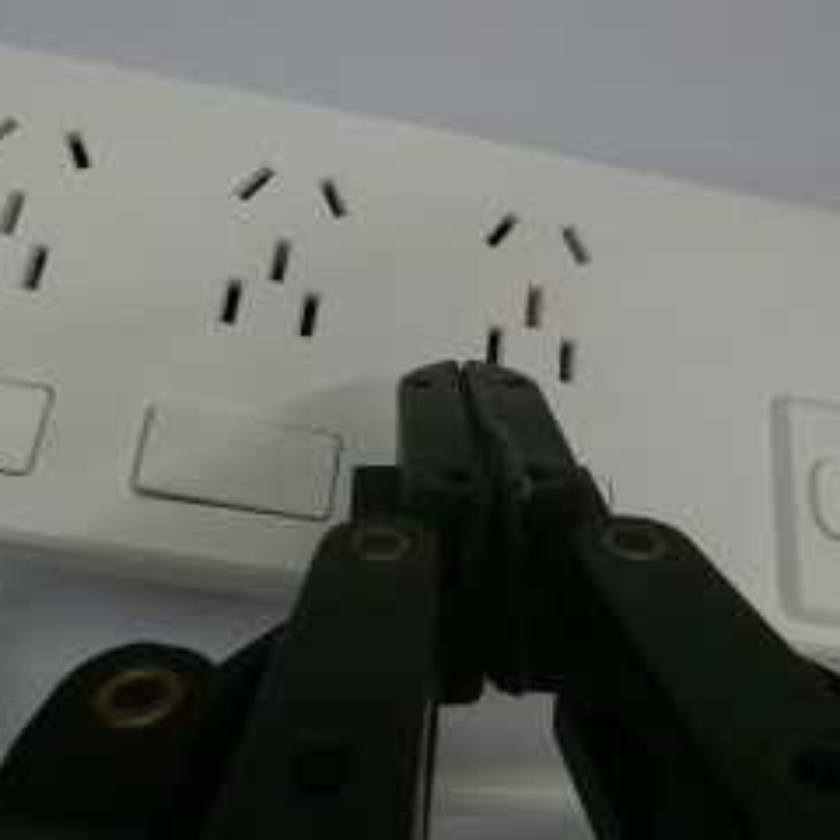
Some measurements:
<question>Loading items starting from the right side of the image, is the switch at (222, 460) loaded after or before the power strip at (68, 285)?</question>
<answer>Before.</answer>
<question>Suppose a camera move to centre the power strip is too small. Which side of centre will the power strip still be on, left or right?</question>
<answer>Left.</answer>
